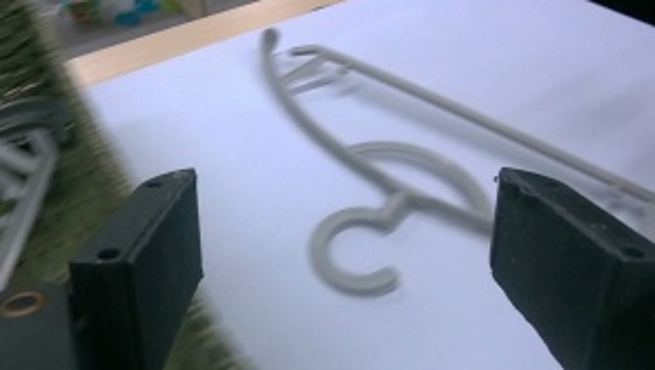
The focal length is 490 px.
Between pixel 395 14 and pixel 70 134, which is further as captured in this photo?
pixel 395 14

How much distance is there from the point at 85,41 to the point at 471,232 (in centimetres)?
175.0

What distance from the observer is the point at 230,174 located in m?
0.365

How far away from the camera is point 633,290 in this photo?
2.76 inches

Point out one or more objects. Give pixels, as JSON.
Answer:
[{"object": "stored hanger", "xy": [5, 152]}, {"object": "loose hanger", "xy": [362, 286]}]

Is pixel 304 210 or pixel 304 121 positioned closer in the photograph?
pixel 304 210

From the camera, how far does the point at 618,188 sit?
0.361m

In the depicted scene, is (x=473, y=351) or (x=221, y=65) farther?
(x=221, y=65)

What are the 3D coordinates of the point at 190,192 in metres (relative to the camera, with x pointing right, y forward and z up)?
(-0.027, 0.094, -0.002)

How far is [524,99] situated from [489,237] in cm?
17.3

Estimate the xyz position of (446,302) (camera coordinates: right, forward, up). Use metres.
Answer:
(0.072, 0.298, -0.071)

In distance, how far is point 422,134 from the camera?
0.405 meters

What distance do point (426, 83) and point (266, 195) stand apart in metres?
0.201

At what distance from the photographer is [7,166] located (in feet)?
1.011

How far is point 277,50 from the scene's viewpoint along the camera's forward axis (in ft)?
1.606

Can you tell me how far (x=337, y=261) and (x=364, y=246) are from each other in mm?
22

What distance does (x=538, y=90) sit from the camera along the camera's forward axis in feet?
1.482

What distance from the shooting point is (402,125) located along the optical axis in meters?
0.412
